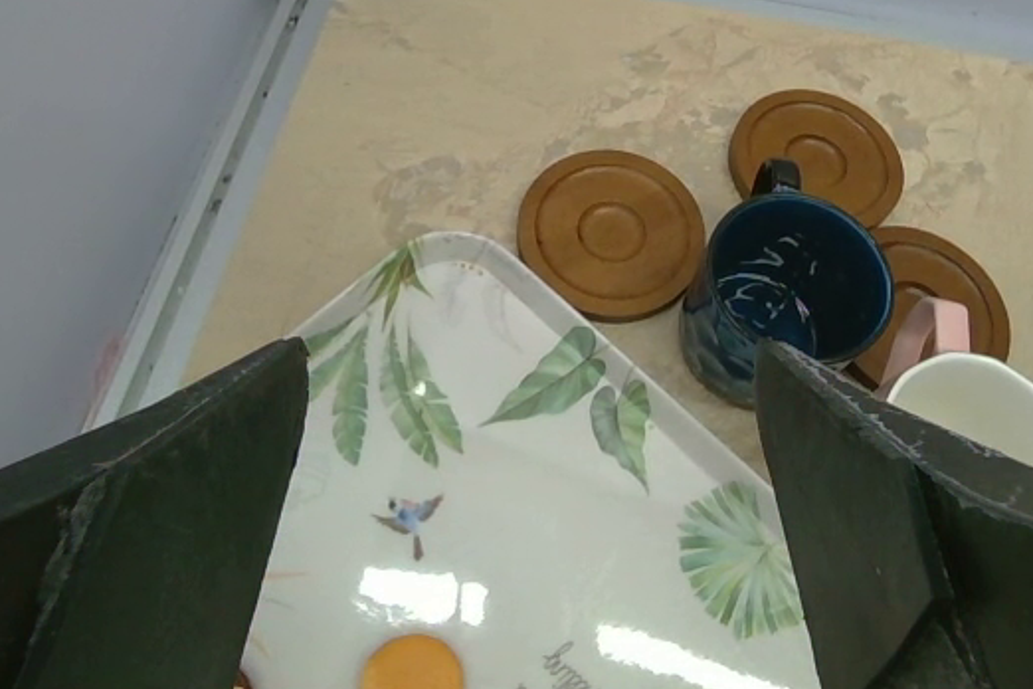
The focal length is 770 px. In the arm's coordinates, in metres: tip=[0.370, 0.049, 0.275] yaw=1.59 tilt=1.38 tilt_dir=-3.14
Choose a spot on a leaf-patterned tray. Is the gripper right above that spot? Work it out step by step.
Leaf-patterned tray: at (503, 495)
Spot straight below the gripper: (513, 553)
Offset right in the picture ~ -0.005 m
Offset up in the picture ~ 0.026 m
Picture right, in the arm's axes = (cos(yaw), sin(yaw)) = (cos(1.59), sin(1.59)) = (-0.019, 1.000)
Picture up, in the arm's axes = (-sin(yaw), cos(yaw)) = (-1.000, -0.019)
Move = offset right * picture right + offset up * picture up = -0.005 * (-0.019, 1.000) + 0.026 * (-1.000, -0.019) = (-0.026, -0.005) m
Goal = tip + move = (0.370, 0.049) + (-0.026, -0.005) = (0.344, 0.044) m
Distance to move = sqrt((-0.026)**2 + (-0.005)**2) = 0.026 m
Lined up (within 0.02 m)? 0.026 >= 0.02, so no
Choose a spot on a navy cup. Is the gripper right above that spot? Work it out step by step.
Navy cup: at (792, 272)
Spot straight below the gripper: (513, 553)
Offset right in the picture ~ 0.143 m
Offset up in the picture ~ 0.134 m
Picture right, in the arm's axes = (cos(yaw), sin(yaw)) = (cos(1.59), sin(1.59)) = (-0.019, 1.000)
Picture up, in the arm's axes = (-sin(yaw), cos(yaw)) = (-1.000, -0.019)
Move = offset right * picture right + offset up * picture up = 0.143 * (-0.019, 1.000) + 0.134 * (-1.000, -0.019) = (-0.137, 0.140) m
Goal = tip + move = (0.370, 0.049) + (-0.137, 0.140) = (0.233, 0.189) m
Distance to move = sqrt((-0.137)**2 + 0.140**2) = 0.196 m
Lined up (within 0.02 m)? 0.196 >= 0.02, so no
